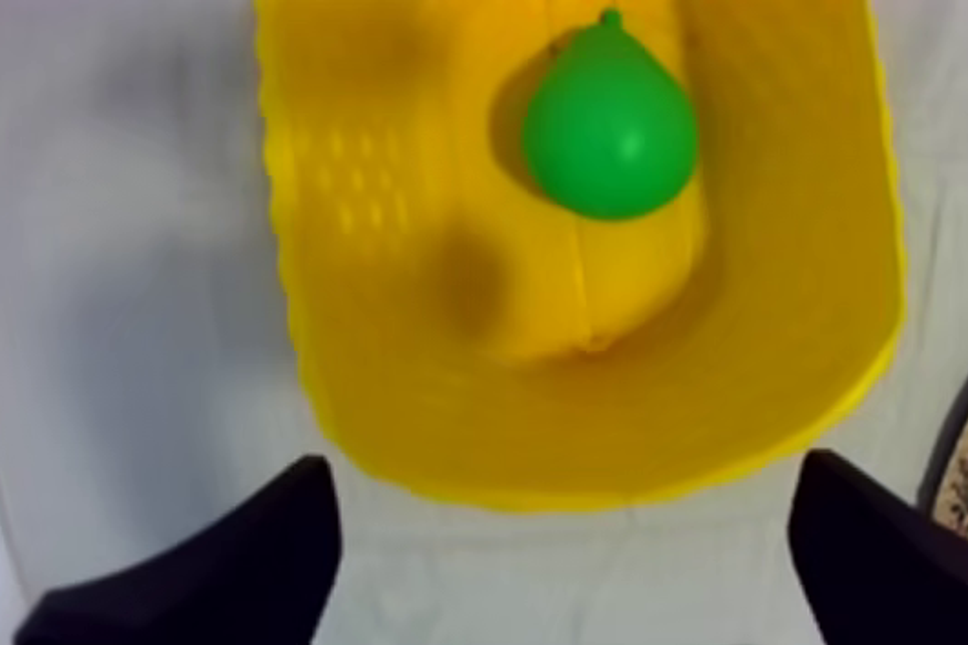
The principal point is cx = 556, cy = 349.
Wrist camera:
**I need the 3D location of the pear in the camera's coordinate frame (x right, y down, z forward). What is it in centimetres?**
(1.8, -7.2, 23.0)

